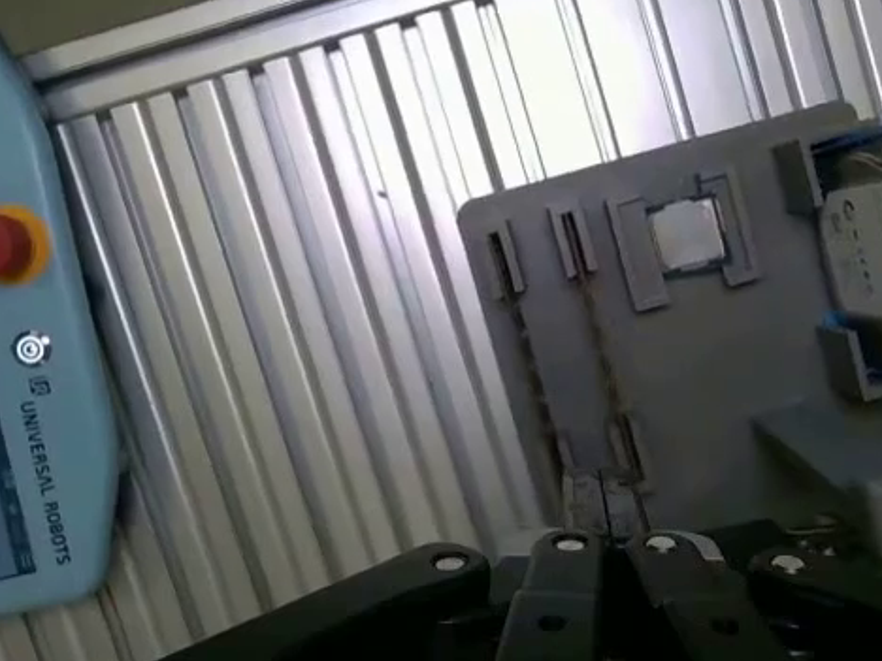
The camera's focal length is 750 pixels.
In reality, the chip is 3.1cm wide.
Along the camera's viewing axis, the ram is 37.1cm out.
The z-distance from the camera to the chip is 36.3cm.
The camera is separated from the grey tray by 37.5cm.
